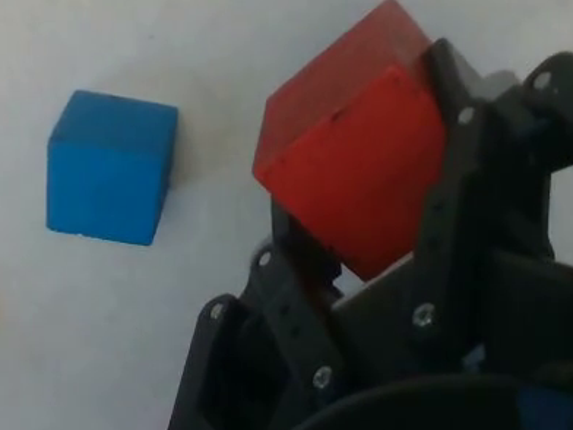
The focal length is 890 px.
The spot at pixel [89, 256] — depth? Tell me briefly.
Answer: Estimated at 47.6 cm.
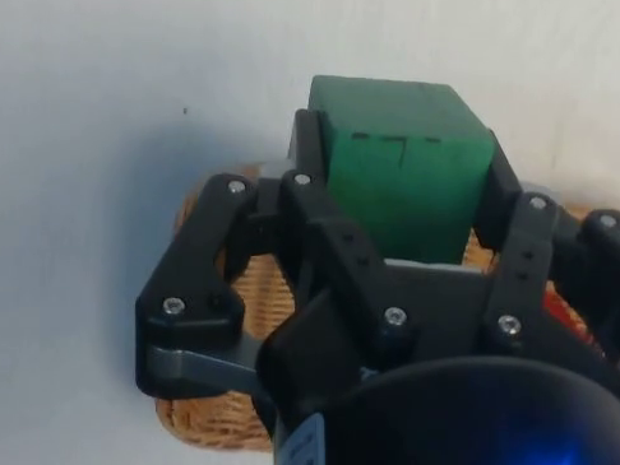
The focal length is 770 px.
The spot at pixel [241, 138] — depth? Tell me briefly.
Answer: Estimated at 42.6 cm.
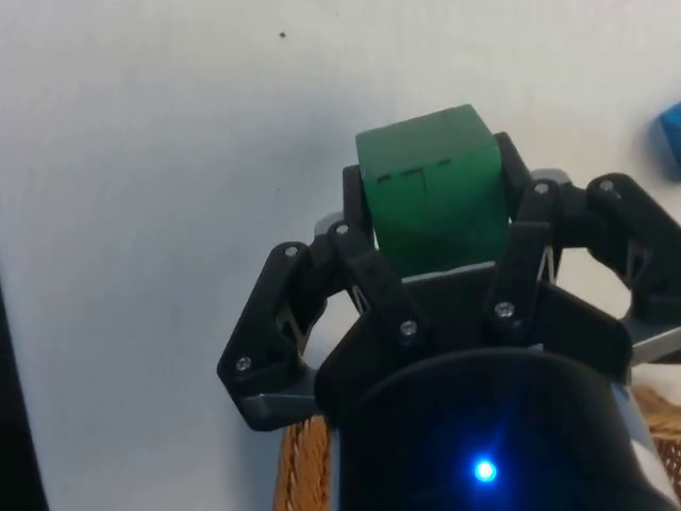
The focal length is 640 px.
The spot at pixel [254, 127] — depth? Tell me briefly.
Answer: Estimated at 36.3 cm.
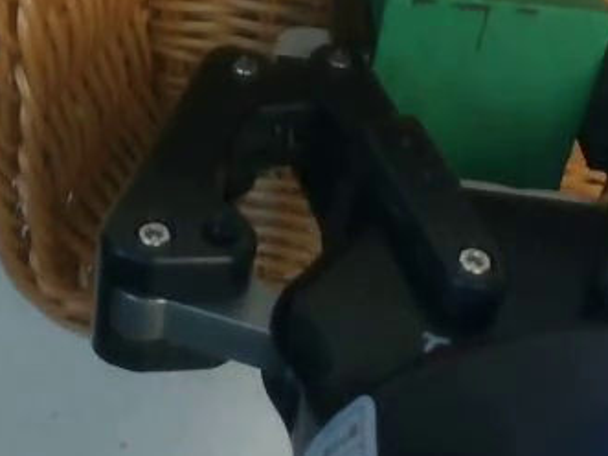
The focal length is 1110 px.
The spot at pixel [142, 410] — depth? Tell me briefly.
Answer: Estimated at 37.5 cm.
